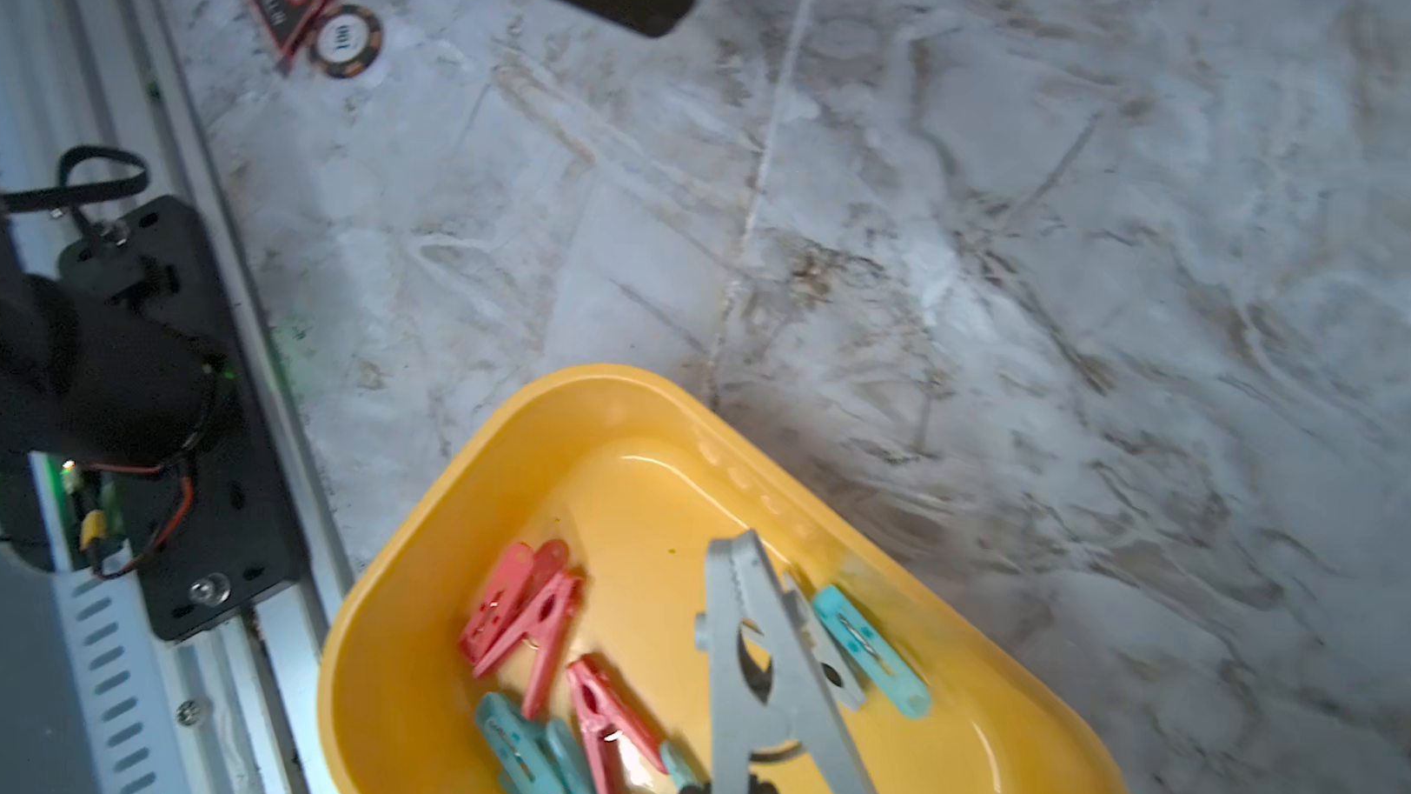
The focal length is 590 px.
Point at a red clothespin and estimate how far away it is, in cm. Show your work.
Pixel: (600, 711)
Edges: (582, 738), (642, 721)
Size in pixels = √((642 − 582)² + (738 − 721)²) = 62 px
True size ≈ 2.4 cm
Distance from the camera = focal length × true size ÷ size in pixels = 590 × 2.4 ÷ 62 = 22.8 cm
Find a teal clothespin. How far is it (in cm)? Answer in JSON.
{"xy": [850, 628], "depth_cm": 22.7}
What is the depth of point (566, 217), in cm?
28.6
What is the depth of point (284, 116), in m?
0.308
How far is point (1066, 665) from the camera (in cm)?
23.6
